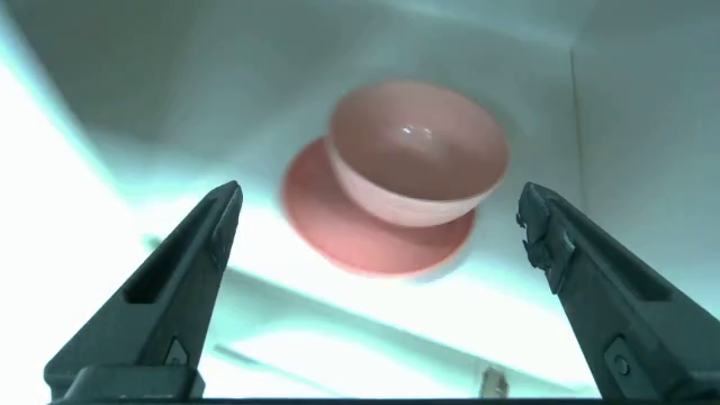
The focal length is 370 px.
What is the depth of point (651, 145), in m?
0.26
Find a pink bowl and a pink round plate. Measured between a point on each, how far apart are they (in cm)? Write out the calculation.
Pink bowl: at (419, 152), depth: about 32.7 cm
Pink round plate: at (380, 249), depth: about 27.9 cm
Gap across the image: about 8.9 cm
Depth gap = 32.7 - 27.9 = 4.8 cm
Straight-line distance = sqrt(gap across the image^2 + depth gap^2) = sqrt(8.9^2 + 4.8^2) = 10.1 cm
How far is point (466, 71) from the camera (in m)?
0.44
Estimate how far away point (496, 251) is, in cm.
29.0
